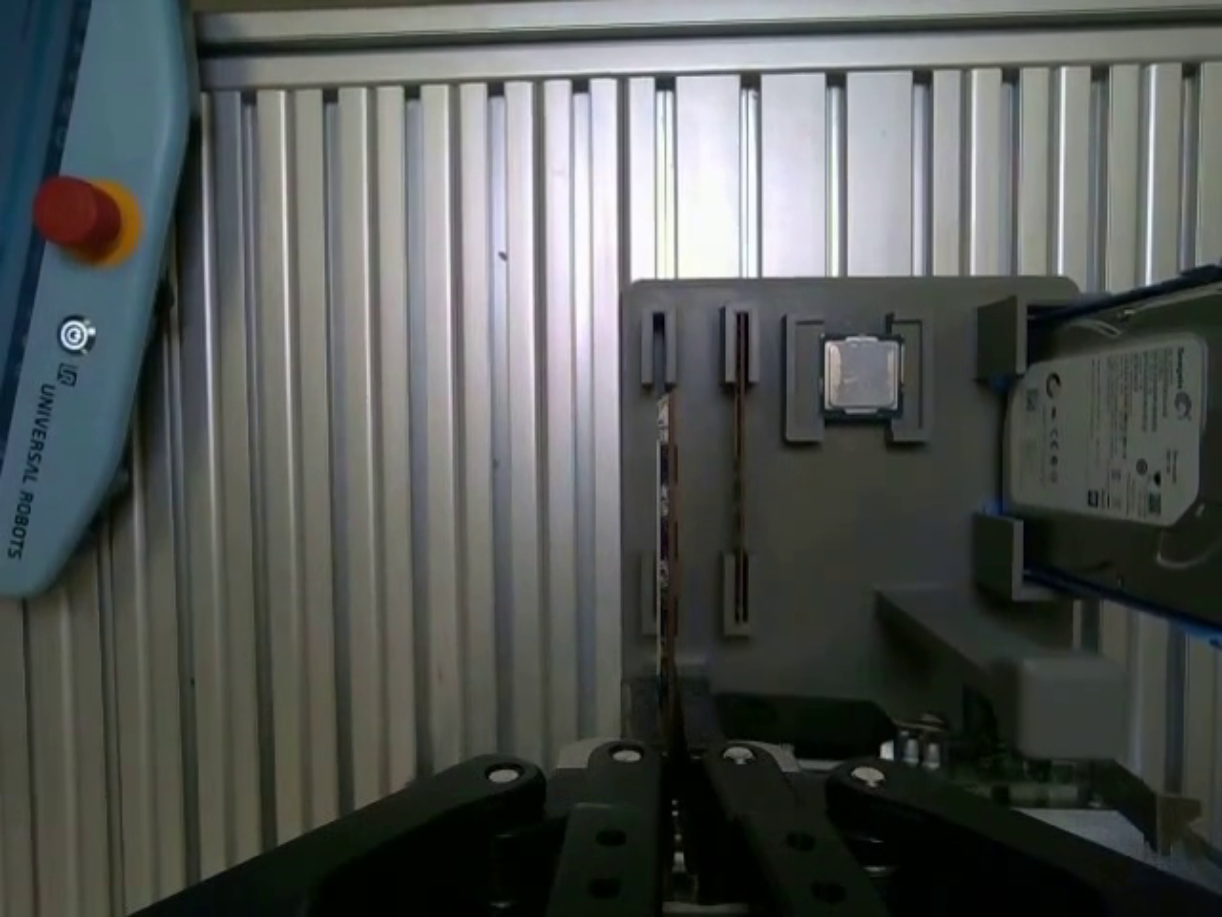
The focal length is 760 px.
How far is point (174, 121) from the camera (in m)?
0.32
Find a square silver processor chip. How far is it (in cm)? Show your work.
Location: (860, 363)
Edges: (823, 376), (900, 376)
Apparent span = 900 − 823 = 77 px
Real span ≈ 3.3 cm
Distance from the camera = focal length × real span / apparent span = 760 × 3.3 / 77 = 32.6 cm
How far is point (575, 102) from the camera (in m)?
0.35
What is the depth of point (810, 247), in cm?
34.4
